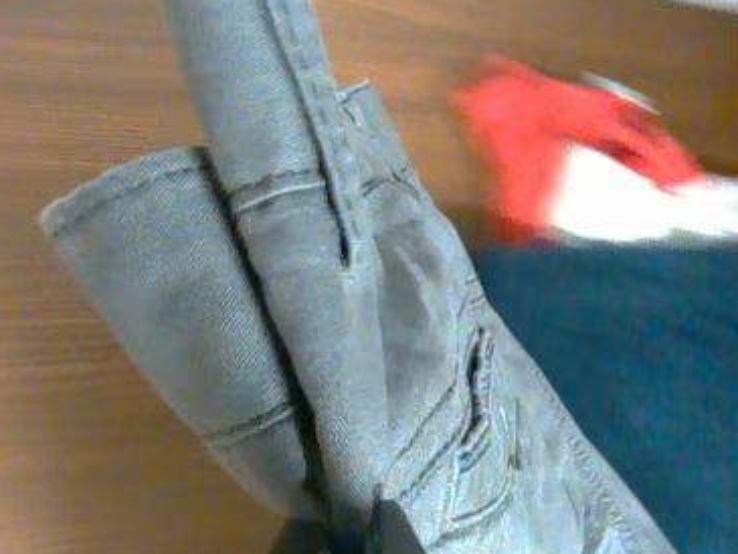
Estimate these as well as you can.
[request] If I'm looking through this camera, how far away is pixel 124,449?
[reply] 29.8cm
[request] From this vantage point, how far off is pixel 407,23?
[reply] 39.9cm
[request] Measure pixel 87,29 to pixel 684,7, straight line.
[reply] 42.3cm
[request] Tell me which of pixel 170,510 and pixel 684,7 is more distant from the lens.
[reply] Pixel 684,7
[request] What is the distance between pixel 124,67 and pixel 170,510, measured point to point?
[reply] 21.8cm
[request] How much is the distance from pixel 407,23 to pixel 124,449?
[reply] 28.8cm
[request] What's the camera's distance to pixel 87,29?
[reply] 32.2cm
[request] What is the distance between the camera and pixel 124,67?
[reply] 32.6cm
